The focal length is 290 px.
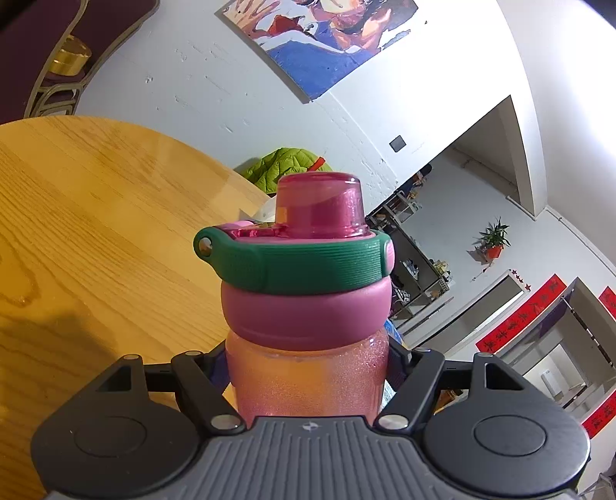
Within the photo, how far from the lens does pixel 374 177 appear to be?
1.726m

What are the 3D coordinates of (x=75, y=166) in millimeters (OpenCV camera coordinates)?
(-217, -98, 184)

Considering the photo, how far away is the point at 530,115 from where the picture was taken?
1584mm

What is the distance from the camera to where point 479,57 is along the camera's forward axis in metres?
1.240

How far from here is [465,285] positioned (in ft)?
8.579

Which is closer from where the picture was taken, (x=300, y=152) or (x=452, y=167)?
(x=300, y=152)

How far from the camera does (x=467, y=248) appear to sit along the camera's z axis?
2759 mm

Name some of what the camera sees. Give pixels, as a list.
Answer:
- clear pink bottle (308,369)

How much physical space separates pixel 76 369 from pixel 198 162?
42.0cm

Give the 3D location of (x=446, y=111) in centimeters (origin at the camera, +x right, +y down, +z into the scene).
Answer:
(90.6, -105.7, 150.3)

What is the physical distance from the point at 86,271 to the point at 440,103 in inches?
77.40

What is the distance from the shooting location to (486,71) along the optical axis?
4.309ft

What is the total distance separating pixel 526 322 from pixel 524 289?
12.94 inches

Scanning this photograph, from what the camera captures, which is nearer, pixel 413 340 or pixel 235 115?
pixel 235 115

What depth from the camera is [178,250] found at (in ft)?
0.836

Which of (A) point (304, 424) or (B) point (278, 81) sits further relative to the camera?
(B) point (278, 81)

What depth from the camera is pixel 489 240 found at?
8.404 feet

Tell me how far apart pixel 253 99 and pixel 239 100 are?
0.230 ft
